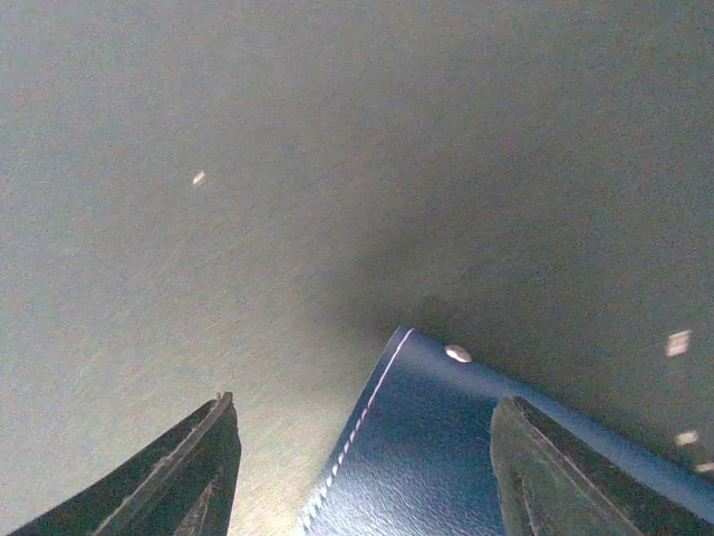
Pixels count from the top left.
depth reading for the spot at (468, 461) ... 10.3 cm
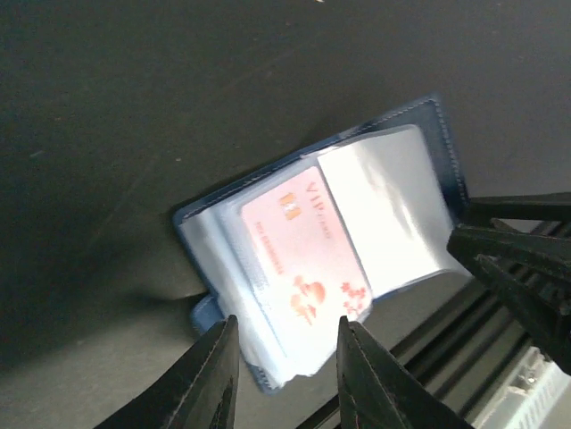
depth reading for the spot at (401, 322) ... 23.6 cm
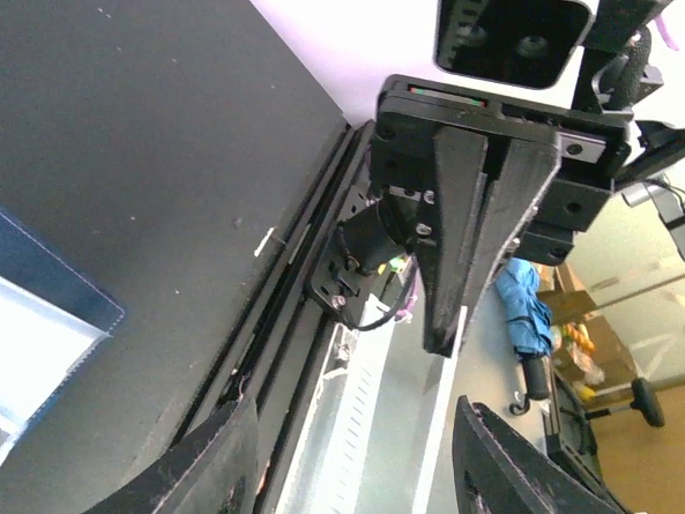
depth reading for the spot at (401, 481) ... 40.5 cm
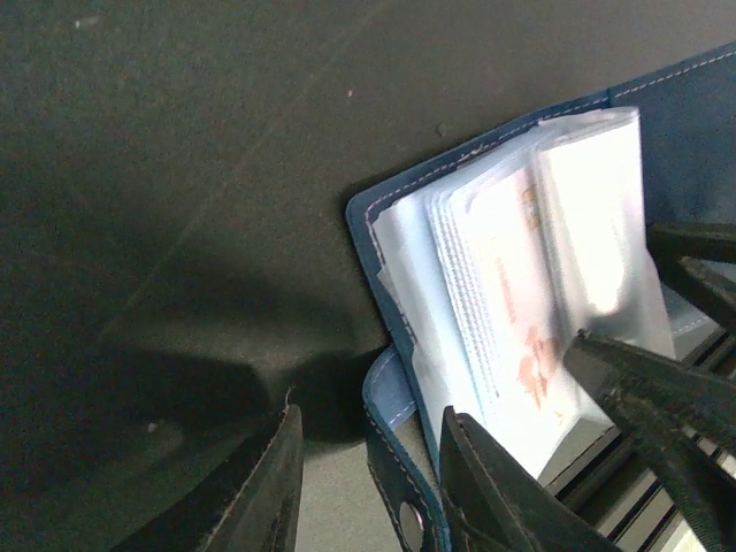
depth reading for the spot at (368, 215) ... 10.3 cm
